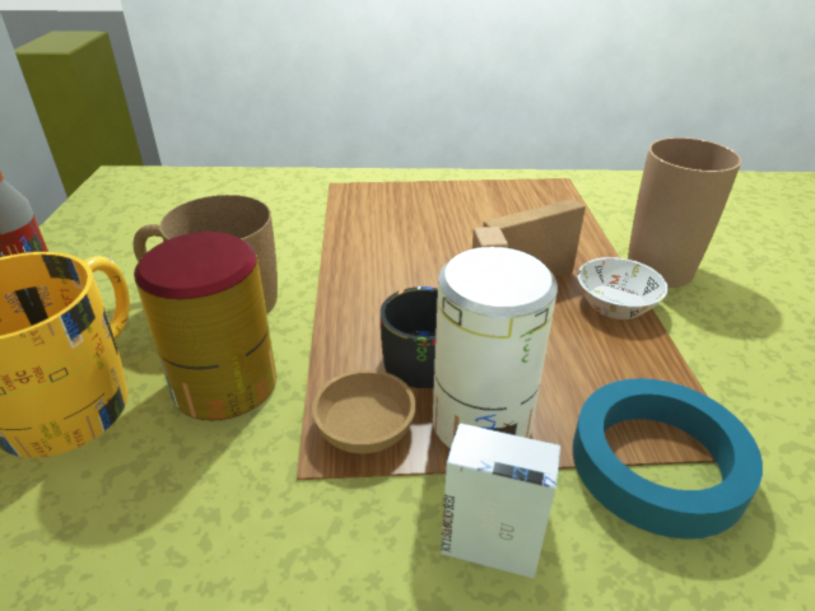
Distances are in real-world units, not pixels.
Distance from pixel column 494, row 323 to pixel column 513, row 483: 8.1 cm
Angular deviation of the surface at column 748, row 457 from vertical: 90 degrees
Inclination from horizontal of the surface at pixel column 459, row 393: 90 degrees
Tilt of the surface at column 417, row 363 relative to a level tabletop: 88 degrees
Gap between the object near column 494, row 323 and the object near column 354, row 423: 1.2 cm
